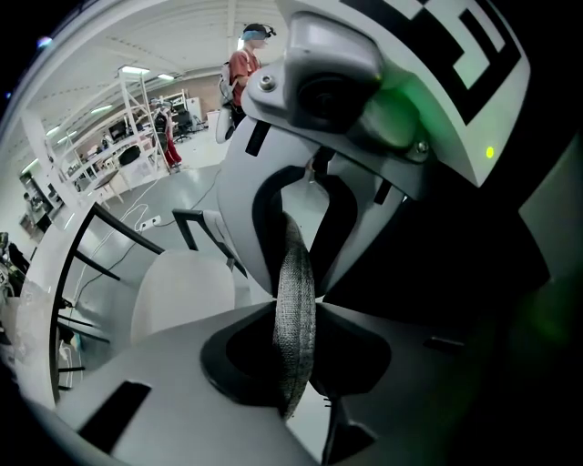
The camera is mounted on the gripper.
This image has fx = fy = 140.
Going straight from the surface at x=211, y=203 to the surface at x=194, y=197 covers 28cm.
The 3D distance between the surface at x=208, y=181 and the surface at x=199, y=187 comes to 14cm.
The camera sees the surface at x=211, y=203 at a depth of 132cm.
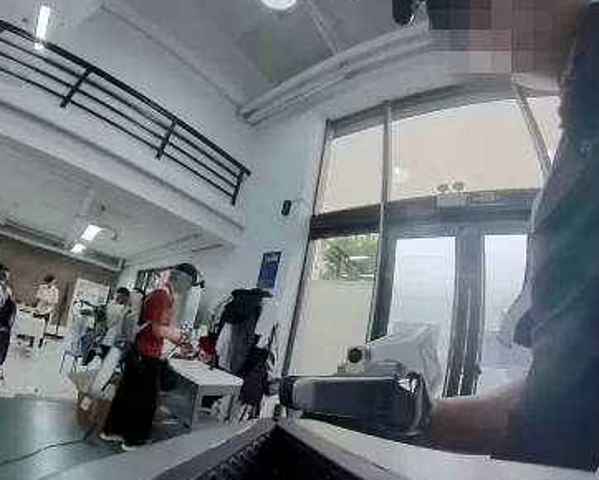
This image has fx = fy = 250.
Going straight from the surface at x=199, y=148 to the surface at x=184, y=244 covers 180cm.
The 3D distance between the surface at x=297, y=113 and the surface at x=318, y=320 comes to 330cm.
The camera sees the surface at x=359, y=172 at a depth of 328cm.
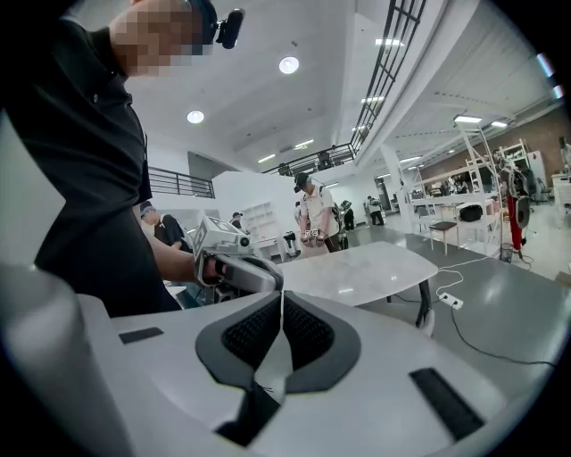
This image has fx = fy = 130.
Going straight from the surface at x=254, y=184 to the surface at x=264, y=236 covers 186cm.
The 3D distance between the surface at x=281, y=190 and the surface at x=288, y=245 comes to 181cm.
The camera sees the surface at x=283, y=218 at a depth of 443cm.
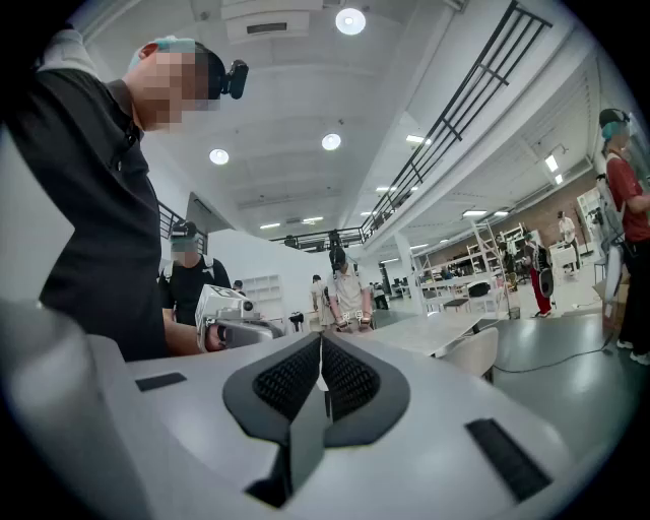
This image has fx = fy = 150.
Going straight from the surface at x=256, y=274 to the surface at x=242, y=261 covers 62cm.
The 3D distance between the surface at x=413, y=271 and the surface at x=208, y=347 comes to 446cm.
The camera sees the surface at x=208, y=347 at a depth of 18cm.
